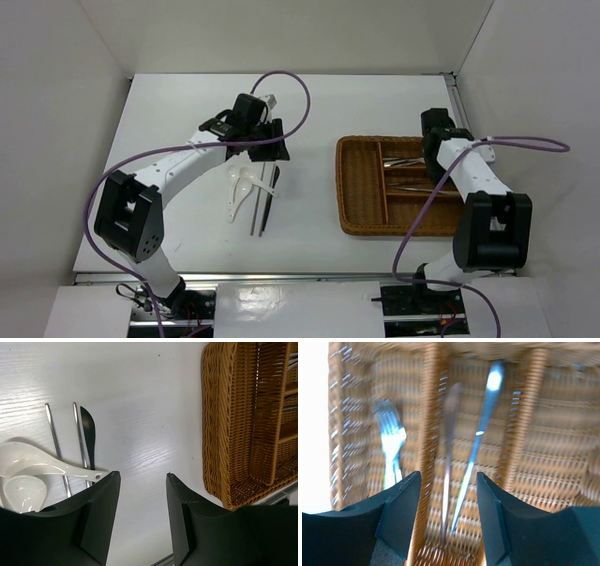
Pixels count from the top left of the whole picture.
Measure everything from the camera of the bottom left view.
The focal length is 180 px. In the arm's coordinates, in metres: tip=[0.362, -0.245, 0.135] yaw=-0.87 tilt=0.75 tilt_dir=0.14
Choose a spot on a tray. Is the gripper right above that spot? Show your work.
Tray: at (214, 435)
Spot straight below the gripper: (106, 447)
Gap right in the image ≈ 0.164 m
Gap up in the image ≈ 0.011 m
Image right, in the arm's axes = (cos(yaw), sin(yaw)) = (cos(-0.87), sin(-0.87)) = (0.645, -0.764)
Image up, in the arm's axes = (-sin(yaw), cos(yaw)) = (0.764, 0.645)
Move = gap right × image right + gap up × image up = 0.164 × (0.645, -0.764) + 0.011 × (0.764, 0.645) = (0.114, -0.118) m
Target = tip + move = (0.362, -0.245) + (0.114, -0.118) = (0.476, -0.363) m
Distance to move = √(0.114² + (-0.118)²) = 0.164 m
Lined up (within 0.02 m)? 0.164 ≥ 0.02, so no
